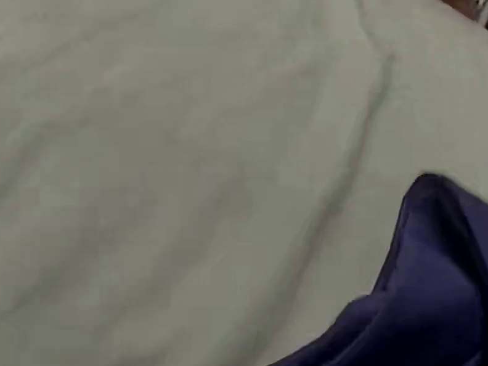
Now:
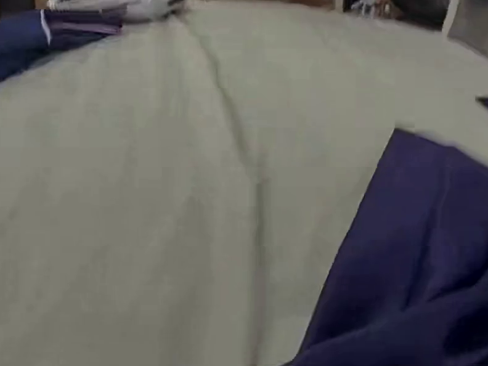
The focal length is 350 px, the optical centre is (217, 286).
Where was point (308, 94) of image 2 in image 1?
[437, 56]
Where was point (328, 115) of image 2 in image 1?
[451, 77]
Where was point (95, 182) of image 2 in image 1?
[212, 23]
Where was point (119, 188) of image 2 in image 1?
[234, 33]
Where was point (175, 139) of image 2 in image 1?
[302, 26]
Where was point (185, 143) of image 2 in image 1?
[311, 31]
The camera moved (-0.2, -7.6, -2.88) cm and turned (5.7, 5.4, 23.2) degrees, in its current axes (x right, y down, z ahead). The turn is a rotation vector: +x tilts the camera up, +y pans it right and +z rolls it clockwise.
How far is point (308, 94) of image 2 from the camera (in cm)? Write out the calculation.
Match in image 1: (437, 56)
Lens distortion: too large to triangulate
Depth by eye: about 36.4 cm
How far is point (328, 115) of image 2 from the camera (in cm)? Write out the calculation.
Match in image 1: (451, 77)
Lens distortion: too large to triangulate
Depth by eye: about 33.6 cm
